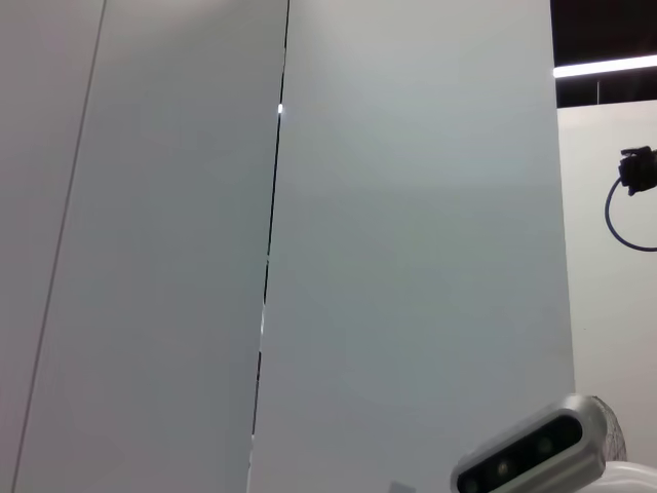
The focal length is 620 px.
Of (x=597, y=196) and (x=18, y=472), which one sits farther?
(x=597, y=196)

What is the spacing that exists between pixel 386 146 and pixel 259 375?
36.9 cm

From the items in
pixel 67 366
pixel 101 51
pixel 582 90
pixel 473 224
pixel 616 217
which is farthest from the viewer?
pixel 582 90

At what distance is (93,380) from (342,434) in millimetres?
355

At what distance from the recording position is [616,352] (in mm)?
2233

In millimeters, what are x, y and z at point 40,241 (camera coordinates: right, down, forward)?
(-219, -6, 493)

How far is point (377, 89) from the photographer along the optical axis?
934 millimetres

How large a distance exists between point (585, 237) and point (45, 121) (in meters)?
2.205

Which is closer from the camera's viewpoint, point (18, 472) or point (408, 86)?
point (18, 472)

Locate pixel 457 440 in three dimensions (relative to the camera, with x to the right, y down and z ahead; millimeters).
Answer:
(161, 227, 749)

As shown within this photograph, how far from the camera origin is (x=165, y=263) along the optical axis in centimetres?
65.6

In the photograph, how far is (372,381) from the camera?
80.1 cm

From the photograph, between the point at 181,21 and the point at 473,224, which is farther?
the point at 473,224

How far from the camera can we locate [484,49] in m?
0.898

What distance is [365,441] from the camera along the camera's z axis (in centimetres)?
78.1

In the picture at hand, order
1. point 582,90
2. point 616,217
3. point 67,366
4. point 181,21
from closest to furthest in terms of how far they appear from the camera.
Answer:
1. point 67,366
2. point 181,21
3. point 616,217
4. point 582,90

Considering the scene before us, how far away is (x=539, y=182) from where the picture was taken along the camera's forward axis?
2.665 feet

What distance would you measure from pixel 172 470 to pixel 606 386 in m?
1.972

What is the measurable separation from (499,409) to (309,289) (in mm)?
290

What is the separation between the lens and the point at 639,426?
7.051 feet

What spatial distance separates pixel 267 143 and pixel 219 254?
0.231 metres

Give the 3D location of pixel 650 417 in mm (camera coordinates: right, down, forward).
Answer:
(1110, 569, 2133)

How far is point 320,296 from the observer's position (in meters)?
0.858
